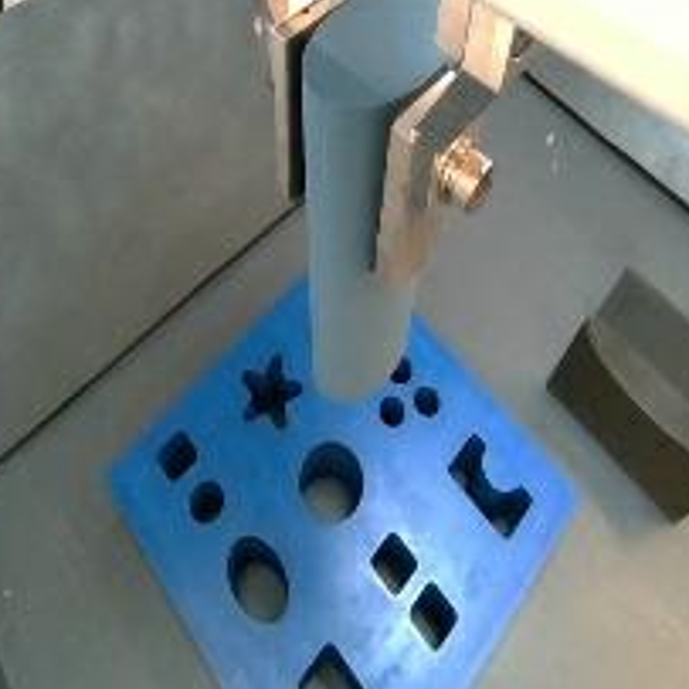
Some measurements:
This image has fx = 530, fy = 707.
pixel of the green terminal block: Not in view.
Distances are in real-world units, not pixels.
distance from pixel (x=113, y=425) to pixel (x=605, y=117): 551 mm.
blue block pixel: (x=439, y=612)
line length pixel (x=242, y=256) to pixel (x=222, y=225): 30 mm.
